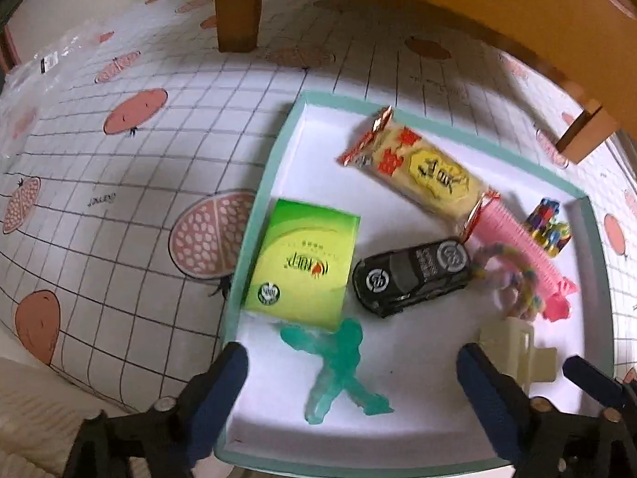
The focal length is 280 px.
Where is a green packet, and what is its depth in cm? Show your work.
Position in the image: (304, 260)
Edges: (258, 254), (348, 273)
Size in the image = sqrt((348 - 258)^2 + (273 - 254)^2) = 92 px
Physical size ≈ 4.6 cm
Depth = focal length * physical size / size in the image = 280 * 4.6 / 92 = 14.0 cm
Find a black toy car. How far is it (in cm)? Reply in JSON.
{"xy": [391, 281], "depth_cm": 14.9}
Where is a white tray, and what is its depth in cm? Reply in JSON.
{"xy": [432, 435], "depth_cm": 14.5}
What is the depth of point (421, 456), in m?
0.140
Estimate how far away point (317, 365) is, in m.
0.147
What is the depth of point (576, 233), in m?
0.227
